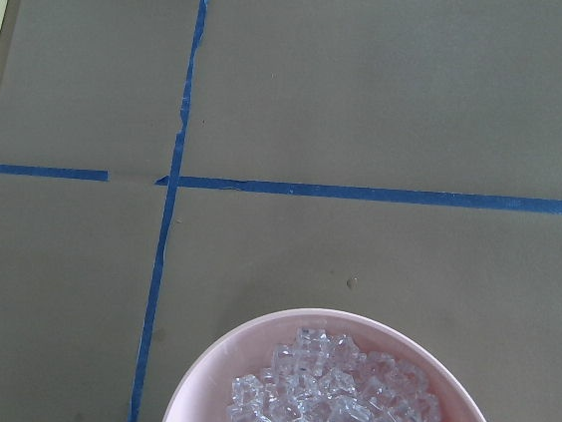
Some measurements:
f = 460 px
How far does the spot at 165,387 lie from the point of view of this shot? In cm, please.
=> Around 39.3 cm.
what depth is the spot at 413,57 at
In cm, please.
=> Around 38.5 cm.
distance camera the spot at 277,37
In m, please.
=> Around 0.424 m.
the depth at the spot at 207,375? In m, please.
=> Around 0.303 m.
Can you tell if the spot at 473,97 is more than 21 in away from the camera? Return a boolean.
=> False
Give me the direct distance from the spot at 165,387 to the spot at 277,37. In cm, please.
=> Around 32.6 cm.
